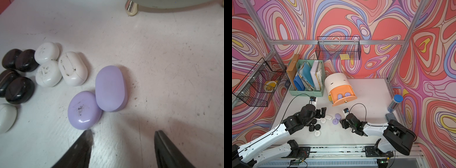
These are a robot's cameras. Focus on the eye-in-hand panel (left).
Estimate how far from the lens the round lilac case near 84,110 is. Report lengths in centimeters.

Around 13.0 cm.

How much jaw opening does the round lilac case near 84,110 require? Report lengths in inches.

Looks like 1.7 in.

